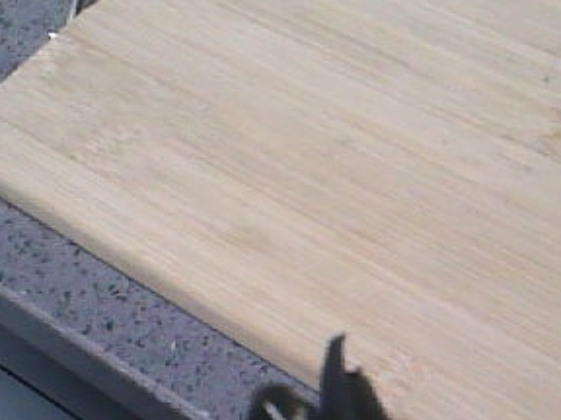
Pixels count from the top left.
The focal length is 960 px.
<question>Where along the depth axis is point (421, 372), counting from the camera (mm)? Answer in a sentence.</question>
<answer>Measured from the camera, point (421, 372) is 285 mm away.</answer>
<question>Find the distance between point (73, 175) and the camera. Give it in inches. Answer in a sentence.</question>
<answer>From the viewpoint of this photo, point (73, 175) is 13.2 in away.</answer>
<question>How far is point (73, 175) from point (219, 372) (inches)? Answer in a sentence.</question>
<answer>In the real scene, point (73, 175) and point (219, 372) are separated by 3.5 in, point to point.</answer>
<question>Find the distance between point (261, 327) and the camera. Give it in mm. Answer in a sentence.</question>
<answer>Seen from the camera, point (261, 327) lies at a depth of 299 mm.</answer>
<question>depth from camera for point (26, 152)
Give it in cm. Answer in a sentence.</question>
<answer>The depth of point (26, 152) is 34.3 cm.</answer>
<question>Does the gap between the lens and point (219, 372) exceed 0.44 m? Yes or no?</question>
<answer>no</answer>
